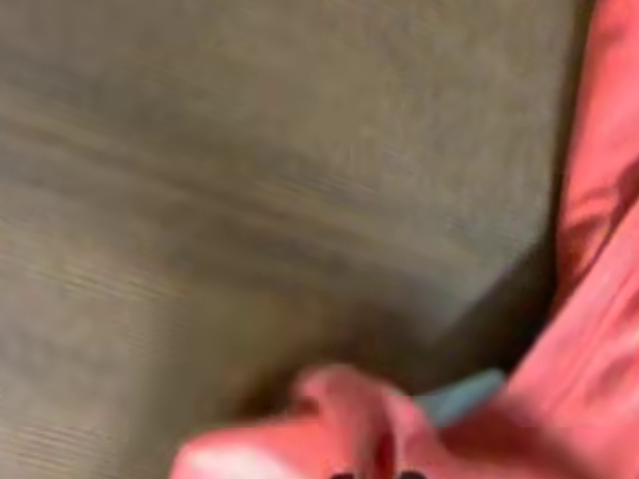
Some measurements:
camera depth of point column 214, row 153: 19.6 cm
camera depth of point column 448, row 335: 21.3 cm
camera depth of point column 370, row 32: 20.1 cm
